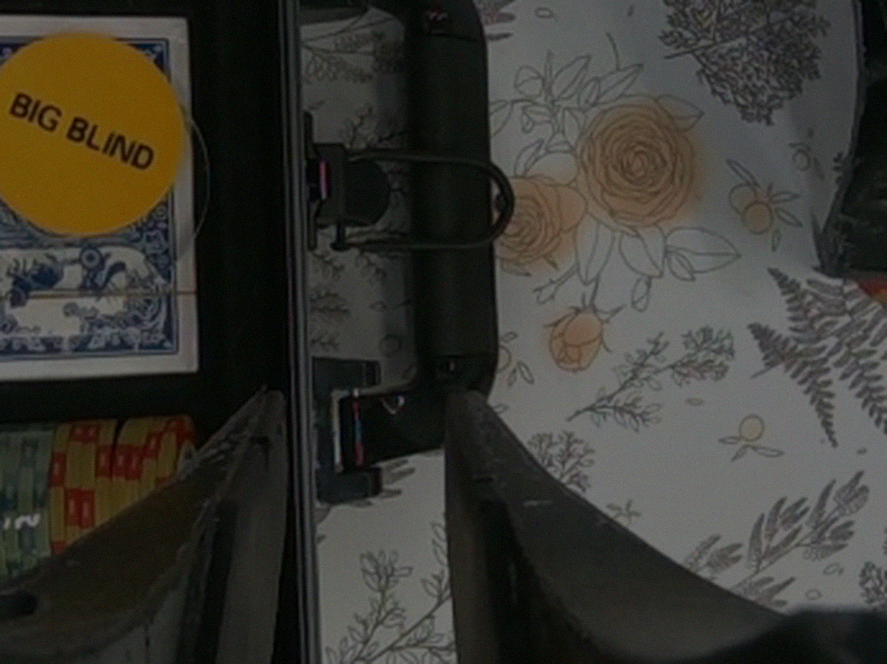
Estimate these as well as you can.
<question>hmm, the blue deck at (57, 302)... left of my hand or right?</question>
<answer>Left!</answer>
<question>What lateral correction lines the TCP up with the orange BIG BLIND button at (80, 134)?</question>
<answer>Around 0.067 meters left.</answer>
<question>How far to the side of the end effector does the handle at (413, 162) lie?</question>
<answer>0.013 meters right to line up with the handle at (413, 162).</answer>
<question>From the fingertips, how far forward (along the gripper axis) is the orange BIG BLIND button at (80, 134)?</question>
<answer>0.099 meters in the pointing direction.</answer>
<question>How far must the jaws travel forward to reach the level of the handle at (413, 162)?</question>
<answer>0.121 meters from the fingertips.</answer>
